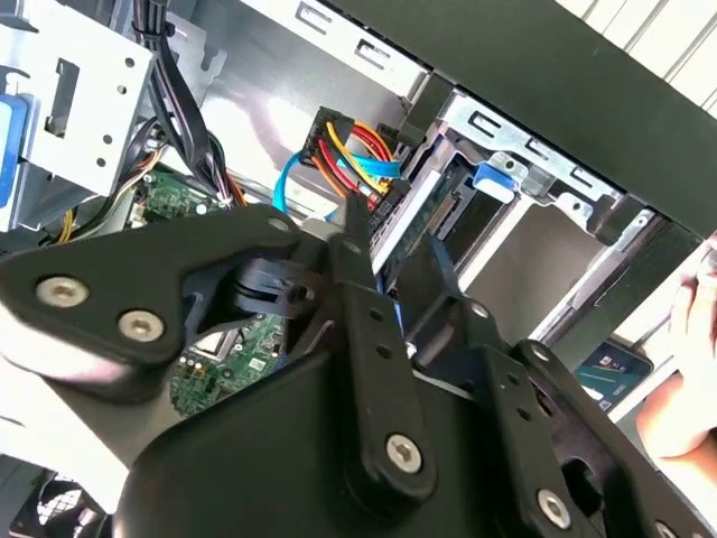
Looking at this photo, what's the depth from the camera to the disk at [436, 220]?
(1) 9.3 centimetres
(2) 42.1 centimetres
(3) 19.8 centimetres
(3) 19.8 centimetres

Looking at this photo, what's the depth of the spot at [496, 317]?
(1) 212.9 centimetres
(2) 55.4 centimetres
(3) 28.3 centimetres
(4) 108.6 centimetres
(3) 28.3 centimetres

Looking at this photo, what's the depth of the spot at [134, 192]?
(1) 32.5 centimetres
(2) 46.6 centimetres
(1) 32.5 centimetres

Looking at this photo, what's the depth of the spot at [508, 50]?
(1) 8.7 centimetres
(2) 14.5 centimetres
(2) 14.5 centimetres

